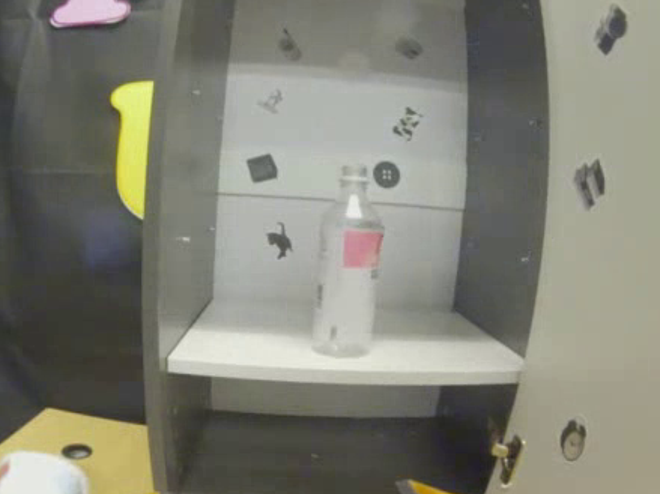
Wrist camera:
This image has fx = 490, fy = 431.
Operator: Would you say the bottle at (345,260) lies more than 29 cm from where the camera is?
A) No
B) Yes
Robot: B
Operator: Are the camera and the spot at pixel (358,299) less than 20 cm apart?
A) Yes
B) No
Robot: B
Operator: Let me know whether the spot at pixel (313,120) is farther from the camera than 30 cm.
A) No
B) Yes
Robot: B
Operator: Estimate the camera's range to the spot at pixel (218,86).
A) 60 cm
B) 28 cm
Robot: A
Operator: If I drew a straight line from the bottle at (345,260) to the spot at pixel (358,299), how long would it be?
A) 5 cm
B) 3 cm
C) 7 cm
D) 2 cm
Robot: A
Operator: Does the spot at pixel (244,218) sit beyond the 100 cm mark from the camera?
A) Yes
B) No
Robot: B
